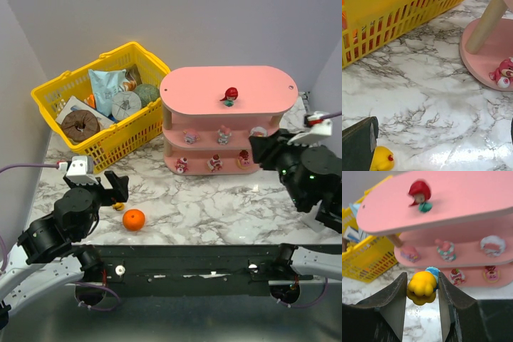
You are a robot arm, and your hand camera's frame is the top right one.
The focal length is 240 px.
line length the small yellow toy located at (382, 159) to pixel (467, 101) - 20.2 cm
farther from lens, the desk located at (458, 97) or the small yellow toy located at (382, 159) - the desk
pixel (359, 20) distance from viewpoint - 33.2 cm
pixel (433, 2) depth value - 45.0 cm
